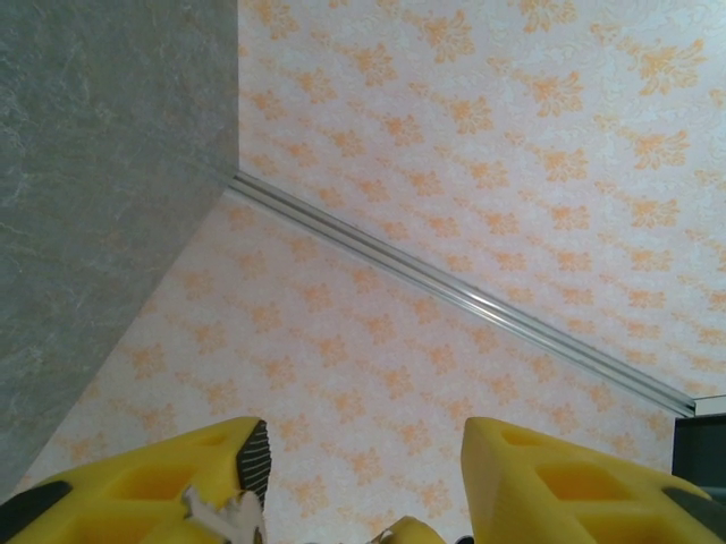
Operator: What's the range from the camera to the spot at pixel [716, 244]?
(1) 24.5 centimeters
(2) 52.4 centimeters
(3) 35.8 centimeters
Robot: (2) 52.4 centimeters
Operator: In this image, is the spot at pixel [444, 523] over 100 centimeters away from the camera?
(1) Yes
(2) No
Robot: (2) No
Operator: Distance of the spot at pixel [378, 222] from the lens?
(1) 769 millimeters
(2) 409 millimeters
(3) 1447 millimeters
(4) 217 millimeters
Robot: (1) 769 millimeters
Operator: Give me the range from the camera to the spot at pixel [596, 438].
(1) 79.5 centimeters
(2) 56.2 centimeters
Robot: (1) 79.5 centimeters
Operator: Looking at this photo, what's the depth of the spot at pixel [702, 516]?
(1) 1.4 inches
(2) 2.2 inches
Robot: (2) 2.2 inches
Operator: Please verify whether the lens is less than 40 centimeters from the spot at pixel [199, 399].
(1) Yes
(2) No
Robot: (2) No
